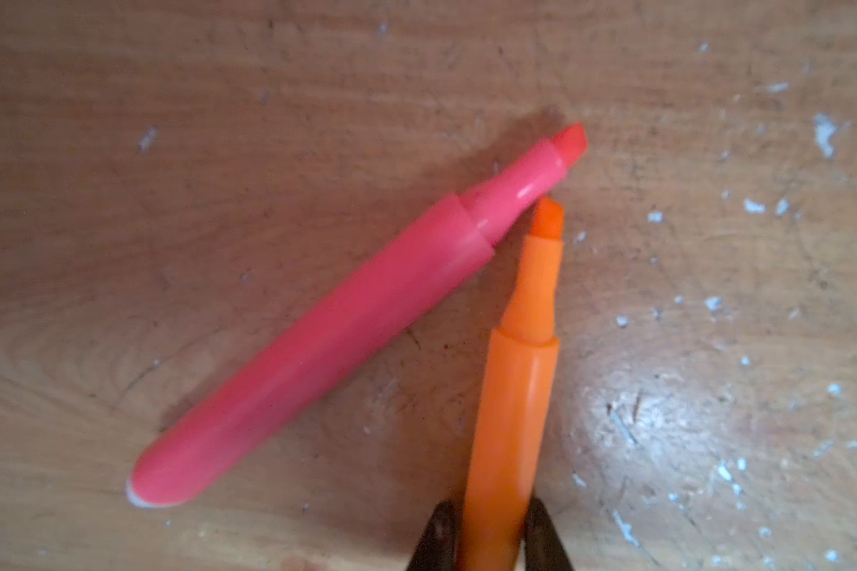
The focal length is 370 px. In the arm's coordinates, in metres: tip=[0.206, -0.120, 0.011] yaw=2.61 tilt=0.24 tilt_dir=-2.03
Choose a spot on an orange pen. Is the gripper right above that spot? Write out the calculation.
Orange pen: at (516, 394)
Going straight down, the gripper lands at: (479, 523)
Error right in the picture ≈ 0.008 m
Error up in the picture ≈ 0.038 m
Picture right, in the arm's axes = (cos(yaw), sin(yaw)) = (cos(2.61), sin(2.61)) = (-0.862, 0.507)
Picture up, in the arm's axes = (-sin(yaw), cos(yaw)) = (-0.507, -0.862)
Move = error right · picture right + error up · picture up = 0.008 · (-0.862, 0.507) + 0.038 · (-0.507, -0.862) = (-0.026, -0.029) m
New position = tip + move = (0.206, -0.120) + (-0.026, -0.029) = (0.180, -0.149) m
Distance to move = √((-0.026)² + (-0.029)²) = 0.039 m
Lined up (within 0.02 m)? 0.039 ≥ 0.02, so no
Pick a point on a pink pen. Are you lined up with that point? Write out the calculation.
Pink pen: at (314, 361)
Going straight down, the gripper lands at: (479, 523)
Error right in the picture ≈ -0.035 m
Error up in the picture ≈ 0.043 m
Picture right, in the arm's axes = (cos(yaw), sin(yaw)) = (cos(2.61), sin(2.61)) = (-0.862, 0.507)
Picture up, in the arm's axes = (-sin(yaw), cos(yaw)) = (-0.507, -0.862)
Move = error right · picture right + error up · picture up = -0.035 · (-0.862, 0.507) + 0.043 · (-0.507, -0.862) = (0.008, -0.055) m
New position = tip + move = (0.206, -0.120) + (0.008, -0.055) = (0.214, -0.175) m
Distance to move = √(0.008² + (-0.055)²) = 0.056 m
Lined up (within 0.02 m)? 0.056 ≥ 0.02, so no
